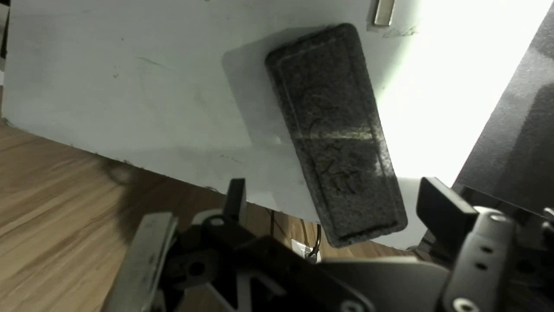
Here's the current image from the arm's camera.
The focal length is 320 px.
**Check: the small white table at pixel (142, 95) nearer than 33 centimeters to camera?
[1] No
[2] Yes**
[2] Yes

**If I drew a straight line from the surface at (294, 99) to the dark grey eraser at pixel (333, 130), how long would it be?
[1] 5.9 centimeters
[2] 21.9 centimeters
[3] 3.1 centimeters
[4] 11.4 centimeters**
[3] 3.1 centimeters

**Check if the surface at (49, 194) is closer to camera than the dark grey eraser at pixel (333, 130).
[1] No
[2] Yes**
[1] No

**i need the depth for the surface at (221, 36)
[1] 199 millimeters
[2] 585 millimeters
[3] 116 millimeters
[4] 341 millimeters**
[1] 199 millimeters

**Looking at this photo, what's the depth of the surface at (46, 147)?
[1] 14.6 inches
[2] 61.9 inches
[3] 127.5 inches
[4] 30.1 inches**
[4] 30.1 inches

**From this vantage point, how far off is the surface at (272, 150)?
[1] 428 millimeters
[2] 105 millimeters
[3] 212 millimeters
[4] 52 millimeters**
[3] 212 millimeters

